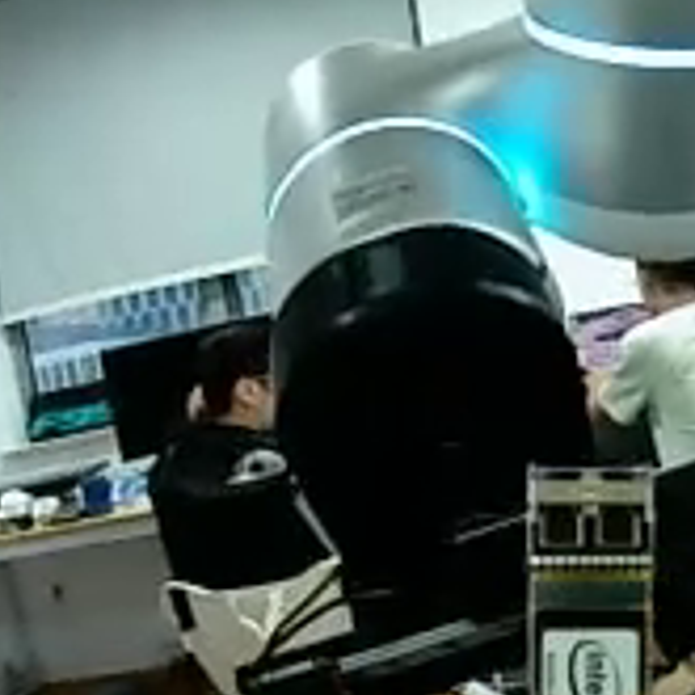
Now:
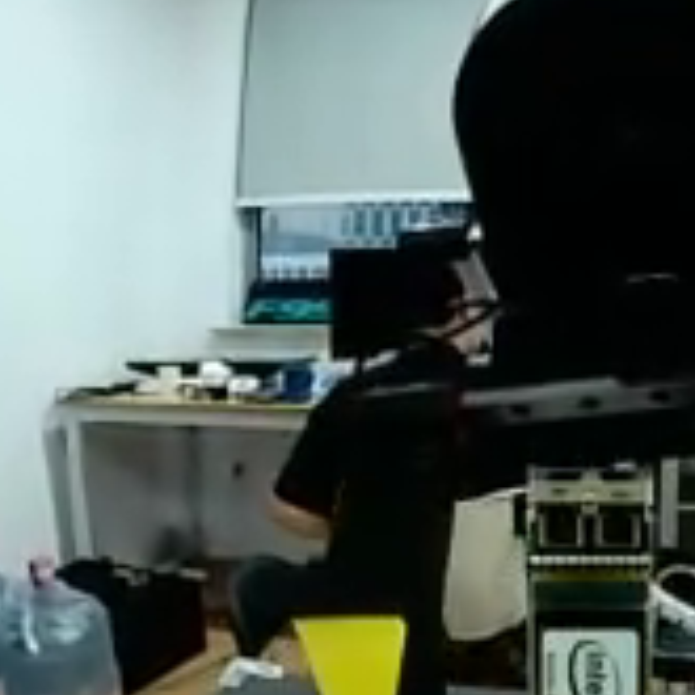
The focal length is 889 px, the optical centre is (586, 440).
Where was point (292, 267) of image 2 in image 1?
[65, 372]
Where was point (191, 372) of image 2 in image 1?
out of view
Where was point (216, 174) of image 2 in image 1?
out of view
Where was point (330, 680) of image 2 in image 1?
out of view
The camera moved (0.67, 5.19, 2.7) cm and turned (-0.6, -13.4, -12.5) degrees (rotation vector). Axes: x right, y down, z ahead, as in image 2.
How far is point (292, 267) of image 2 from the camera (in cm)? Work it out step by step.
Same point in image 1: (65, 372)
Lens distortion: too large to triangulate
Depth ≈ 329.2 cm
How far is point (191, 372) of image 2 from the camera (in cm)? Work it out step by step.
Same point in image 1: out of view, so can't triangulate
Depth ≈ 264.9 cm
